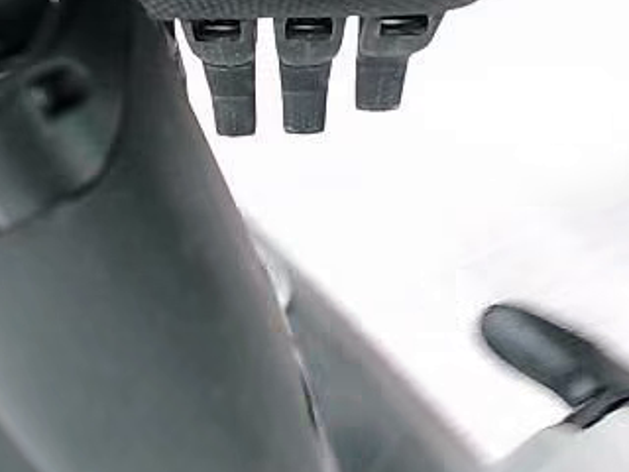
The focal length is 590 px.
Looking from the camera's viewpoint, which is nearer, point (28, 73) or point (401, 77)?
point (28, 73)

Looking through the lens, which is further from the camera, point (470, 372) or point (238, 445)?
point (470, 372)

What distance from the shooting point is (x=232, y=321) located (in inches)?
2.69

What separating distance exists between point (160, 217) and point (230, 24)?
2.83 inches

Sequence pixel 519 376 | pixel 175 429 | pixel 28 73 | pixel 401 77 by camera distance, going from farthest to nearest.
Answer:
pixel 519 376 → pixel 401 77 → pixel 175 429 → pixel 28 73

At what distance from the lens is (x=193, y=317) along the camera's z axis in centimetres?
6.4

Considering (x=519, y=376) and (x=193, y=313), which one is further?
(x=519, y=376)

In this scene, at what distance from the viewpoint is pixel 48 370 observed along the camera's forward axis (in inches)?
2.29

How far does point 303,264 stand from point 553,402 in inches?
10.68

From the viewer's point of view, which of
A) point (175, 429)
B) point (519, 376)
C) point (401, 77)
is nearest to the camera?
point (175, 429)

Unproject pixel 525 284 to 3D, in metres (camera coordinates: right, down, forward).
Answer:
(0.193, 0.043, 0.587)

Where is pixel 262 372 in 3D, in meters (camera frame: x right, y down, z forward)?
(-0.007, 0.016, 0.073)

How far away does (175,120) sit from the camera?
0.060 m

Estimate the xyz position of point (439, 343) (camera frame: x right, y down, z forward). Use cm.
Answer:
(12.2, 10.6, 62.4)

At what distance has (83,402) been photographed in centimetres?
6.1

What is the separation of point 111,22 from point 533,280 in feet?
1.892

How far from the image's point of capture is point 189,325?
0.064m

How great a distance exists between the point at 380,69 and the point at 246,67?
1.32 inches

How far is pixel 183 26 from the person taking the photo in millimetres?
105

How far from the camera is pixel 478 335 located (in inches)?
23.91

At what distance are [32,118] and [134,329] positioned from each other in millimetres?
24

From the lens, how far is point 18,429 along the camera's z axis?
0.201 feet
